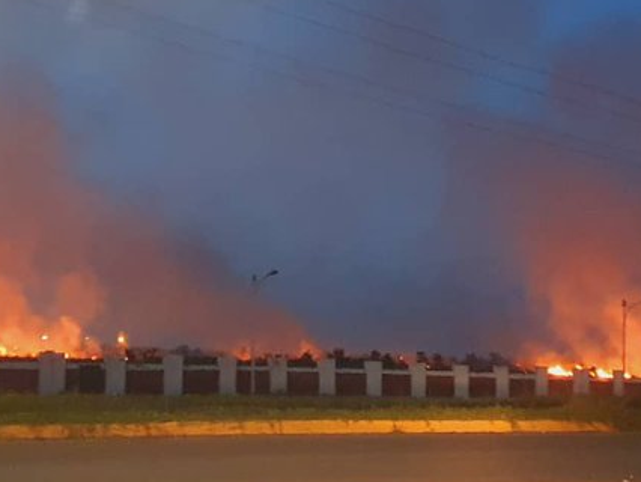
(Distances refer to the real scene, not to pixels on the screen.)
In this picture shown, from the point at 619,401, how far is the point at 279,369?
14.0m

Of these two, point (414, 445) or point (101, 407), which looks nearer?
point (414, 445)

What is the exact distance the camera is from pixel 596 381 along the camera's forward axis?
1990 inches

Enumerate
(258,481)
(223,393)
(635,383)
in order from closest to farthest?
(258,481) < (223,393) < (635,383)

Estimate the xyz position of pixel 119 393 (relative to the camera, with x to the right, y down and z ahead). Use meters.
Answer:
(-6.05, 4.60, 37.62)

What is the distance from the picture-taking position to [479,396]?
44461 millimetres

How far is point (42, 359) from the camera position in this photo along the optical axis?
1495 inches

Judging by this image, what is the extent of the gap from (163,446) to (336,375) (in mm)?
25808

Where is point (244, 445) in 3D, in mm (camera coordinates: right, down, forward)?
(-1049, 2814, 17268)

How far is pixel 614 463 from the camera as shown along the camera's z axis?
1675 cm

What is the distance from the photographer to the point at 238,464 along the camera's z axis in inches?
584

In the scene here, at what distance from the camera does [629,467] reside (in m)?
16.2

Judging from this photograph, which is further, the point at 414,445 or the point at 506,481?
the point at 414,445

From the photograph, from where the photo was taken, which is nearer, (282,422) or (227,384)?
(282,422)

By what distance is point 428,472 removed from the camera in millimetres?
14675

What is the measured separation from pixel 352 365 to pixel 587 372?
11.3 m

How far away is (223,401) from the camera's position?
27.9 meters

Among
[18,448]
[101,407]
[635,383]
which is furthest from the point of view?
[635,383]

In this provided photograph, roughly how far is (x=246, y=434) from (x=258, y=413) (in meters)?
2.35

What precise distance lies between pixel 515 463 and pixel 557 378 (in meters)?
33.9

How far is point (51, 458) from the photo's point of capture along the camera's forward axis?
1485 cm

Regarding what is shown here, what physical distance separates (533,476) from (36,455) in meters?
5.94

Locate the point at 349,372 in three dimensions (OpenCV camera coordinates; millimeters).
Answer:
(997, 4481, 42601)
